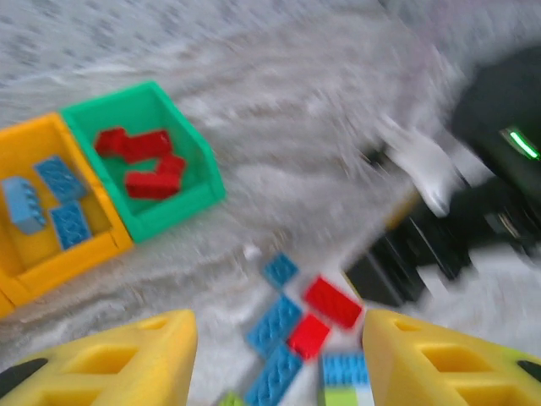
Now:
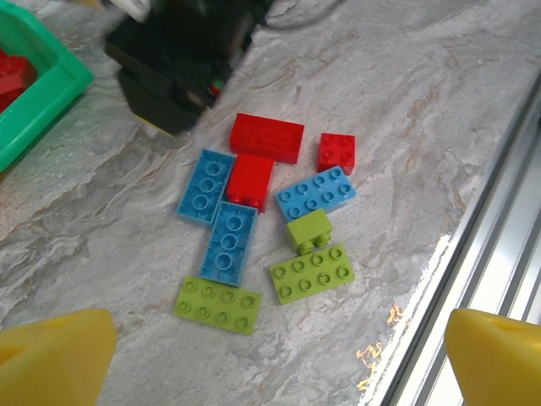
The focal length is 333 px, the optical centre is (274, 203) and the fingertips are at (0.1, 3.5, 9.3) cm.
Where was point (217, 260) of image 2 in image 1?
[260, 390]
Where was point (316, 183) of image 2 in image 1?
[357, 360]
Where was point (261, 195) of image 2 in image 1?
[312, 351]
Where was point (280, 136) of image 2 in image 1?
[342, 308]
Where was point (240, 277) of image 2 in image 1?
out of view
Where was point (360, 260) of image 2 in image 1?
out of view
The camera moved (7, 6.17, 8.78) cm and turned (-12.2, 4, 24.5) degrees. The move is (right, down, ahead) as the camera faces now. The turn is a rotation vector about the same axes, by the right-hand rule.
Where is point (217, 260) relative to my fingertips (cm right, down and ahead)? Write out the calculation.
Same point in image 1: (260, 390)
Lens distortion: small
With the camera's turn undone = (260, 390) rotated by (12.2, -4, -24.5) degrees = (297, 302)
Parallax in x = 297 - 217 = 80 px
Pixels from centre = 297 - 274 = 23 px
Depth = (focal length * move right - pixels from centre * move ahead) / parallax = (333 * 7 - 23 * 8.78) / 80 = (2331 - 201.94) / 80 = 2129.06 / 80 = 26.6 cm
Right of the camera = (x - centre x) * depth / focal length = (217 - 274) * 26.6 / 333 = -4.6 cm
Down from the camera = (y - centre y) * depth / focal length = (260 - 203) * 26.6 / 333 = 4.6 cm
From the fingertips = (right, down, depth) - fingertips = (-4.6, 4.6, 26.6) - (0.1, 3.5, 9.3) = (-4.7, 1.1, 17.3) cm
Would closing now pinch that exact spot? no
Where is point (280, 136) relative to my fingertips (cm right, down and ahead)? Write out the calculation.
Same point in image 1: (342, 308)
Lens distortion: small
With the camera's turn undone = (342, 308) rotated by (12.2, -4, -24.5) degrees = (338, 204)
Parallax in y = 204 - 136 = 68 px
Pixels from centre = 204 - 203 = 1 px
Depth = (focal length * move down - pixels from centre * move ahead) / parallax = (333 * 6.17 - 1 * 8.78) / 68 = (2054.61 - 8.78) / 68 = 2045.83 / 68 = 30.1 cm
Right of the camera = (x - centre x) * depth / focal length = (280 - 274) * 30.1 / 333 = 0.5 cm
Down from the camera = (y - centre y) * depth / focal length = (136 - 203) * 30.1 / 333 = -6.1 cm
From the fingertips = (right, down, depth) - fingertips = (0.5, -6.1, 30.1) - (0.1, 3.5, 9.3) = (0.4, -9.6, 20.8) cm
Would closing now pinch that exact spot? no
